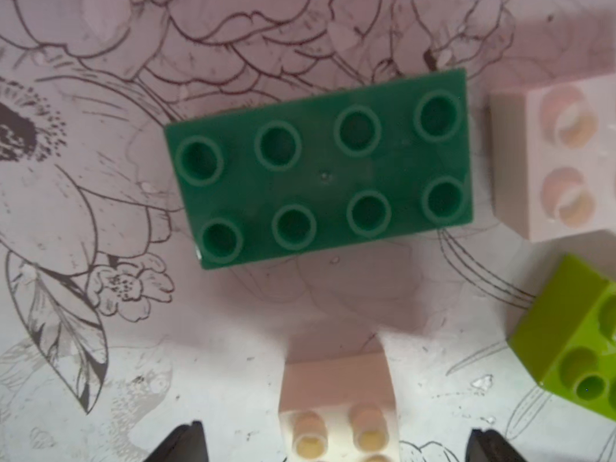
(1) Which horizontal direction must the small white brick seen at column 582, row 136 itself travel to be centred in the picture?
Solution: left
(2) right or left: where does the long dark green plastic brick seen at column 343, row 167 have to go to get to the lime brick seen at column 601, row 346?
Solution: right
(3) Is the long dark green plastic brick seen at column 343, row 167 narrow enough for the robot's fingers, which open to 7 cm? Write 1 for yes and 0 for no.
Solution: 1
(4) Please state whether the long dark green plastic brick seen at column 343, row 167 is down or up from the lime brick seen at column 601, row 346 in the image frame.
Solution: up
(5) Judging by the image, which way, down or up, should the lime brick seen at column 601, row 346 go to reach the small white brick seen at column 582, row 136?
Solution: up
